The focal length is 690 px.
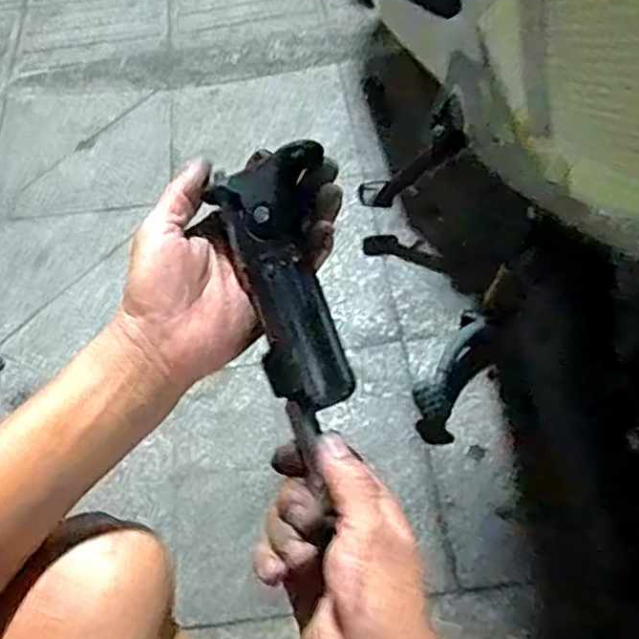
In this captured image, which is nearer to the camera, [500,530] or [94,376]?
[94,376]

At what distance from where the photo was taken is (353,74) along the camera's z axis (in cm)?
114.0

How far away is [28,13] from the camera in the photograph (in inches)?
51.75

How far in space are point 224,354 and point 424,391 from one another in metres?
0.439

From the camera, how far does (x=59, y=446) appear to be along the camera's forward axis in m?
0.368

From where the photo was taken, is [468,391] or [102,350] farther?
[468,391]

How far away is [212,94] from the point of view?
1.167 m

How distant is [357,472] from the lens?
1.221 feet

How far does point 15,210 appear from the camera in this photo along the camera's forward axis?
3.392ft

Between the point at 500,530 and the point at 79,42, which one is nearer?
the point at 500,530

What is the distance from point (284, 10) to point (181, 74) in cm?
23.1

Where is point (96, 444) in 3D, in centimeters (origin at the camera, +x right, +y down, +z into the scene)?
(-12.2, 6.8, 37.7)

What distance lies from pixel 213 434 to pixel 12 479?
0.494 metres

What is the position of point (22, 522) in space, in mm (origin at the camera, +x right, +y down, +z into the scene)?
(-156, 106, 362)

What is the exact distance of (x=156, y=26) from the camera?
1.260 metres

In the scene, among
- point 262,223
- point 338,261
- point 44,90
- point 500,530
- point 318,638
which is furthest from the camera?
point 44,90

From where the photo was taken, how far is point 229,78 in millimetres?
1176

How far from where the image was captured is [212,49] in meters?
1.200

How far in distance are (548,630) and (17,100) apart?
1112 millimetres

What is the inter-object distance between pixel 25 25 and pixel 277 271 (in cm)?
118.6

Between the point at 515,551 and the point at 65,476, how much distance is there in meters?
0.519

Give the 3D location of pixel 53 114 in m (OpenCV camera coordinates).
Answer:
(-0.457, -0.352, 1.140)

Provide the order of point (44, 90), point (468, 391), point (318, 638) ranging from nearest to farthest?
point (318, 638), point (468, 391), point (44, 90)
